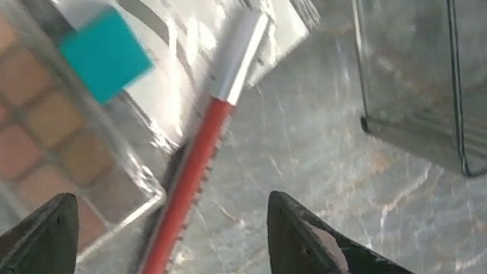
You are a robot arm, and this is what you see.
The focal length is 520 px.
**Suppose this photo were printed on window glass so it reads correctly from indoors. Seen from outdoors, is the teal cube near (104, 53) to the left or right of the brown eyeshadow palette?
[1] left [2] right**
[1]

**If the teal cube near (104, 53) and the brown eyeshadow palette were both pushed leftward across the camera's view, which of the teal cube near (104, 53) or the brown eyeshadow palette would be in the lead?
[1] the teal cube [2] the brown eyeshadow palette**
[2]

